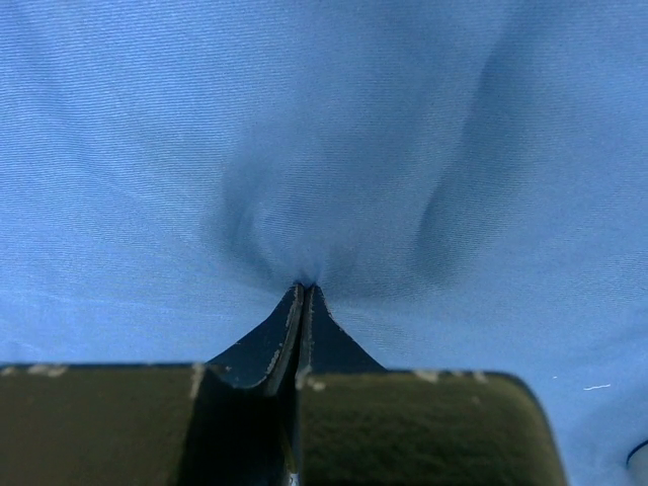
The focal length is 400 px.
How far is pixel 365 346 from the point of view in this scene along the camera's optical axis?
15.9 cm

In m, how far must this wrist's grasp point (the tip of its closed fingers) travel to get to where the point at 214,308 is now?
0.037

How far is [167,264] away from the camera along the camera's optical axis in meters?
0.141

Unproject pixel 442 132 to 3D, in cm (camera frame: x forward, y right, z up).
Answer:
(10.9, 3.3, 3.2)

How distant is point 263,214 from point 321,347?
5.5 cm

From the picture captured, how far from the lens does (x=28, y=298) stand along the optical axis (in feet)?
0.502

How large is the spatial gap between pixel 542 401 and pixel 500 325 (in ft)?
0.179

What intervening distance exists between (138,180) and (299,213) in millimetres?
50

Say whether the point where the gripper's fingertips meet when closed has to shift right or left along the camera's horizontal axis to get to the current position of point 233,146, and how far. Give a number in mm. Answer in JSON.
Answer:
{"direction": "left", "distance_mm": 20}

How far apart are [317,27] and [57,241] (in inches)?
4.42

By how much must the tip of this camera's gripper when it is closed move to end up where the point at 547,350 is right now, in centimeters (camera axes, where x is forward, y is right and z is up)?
(0.4, 9.3, -2.3)

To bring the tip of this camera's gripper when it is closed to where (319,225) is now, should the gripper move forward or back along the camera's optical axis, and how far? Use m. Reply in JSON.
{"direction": "back", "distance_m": 0.022}

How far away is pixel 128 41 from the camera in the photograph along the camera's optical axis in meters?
0.098

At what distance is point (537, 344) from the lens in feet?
0.499

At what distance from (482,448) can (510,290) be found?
12.1 centimetres

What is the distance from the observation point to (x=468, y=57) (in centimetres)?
9.7

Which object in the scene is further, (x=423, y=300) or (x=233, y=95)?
(x=423, y=300)

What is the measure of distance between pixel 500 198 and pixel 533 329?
0.196 feet

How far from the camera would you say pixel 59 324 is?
16.0cm

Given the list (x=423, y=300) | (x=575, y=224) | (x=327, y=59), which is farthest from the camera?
(x=423, y=300)

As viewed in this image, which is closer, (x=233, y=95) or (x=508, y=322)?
(x=233, y=95)

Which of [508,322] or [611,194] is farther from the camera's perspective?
[508,322]

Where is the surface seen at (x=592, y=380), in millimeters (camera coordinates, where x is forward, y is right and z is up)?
(162, 111, -54)

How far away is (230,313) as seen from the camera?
0.499ft

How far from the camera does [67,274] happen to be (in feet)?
0.478

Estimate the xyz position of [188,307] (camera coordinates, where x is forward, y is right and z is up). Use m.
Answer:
(0.152, -0.051, -0.023)

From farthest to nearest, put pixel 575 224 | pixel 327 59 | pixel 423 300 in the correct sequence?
pixel 423 300 → pixel 575 224 → pixel 327 59
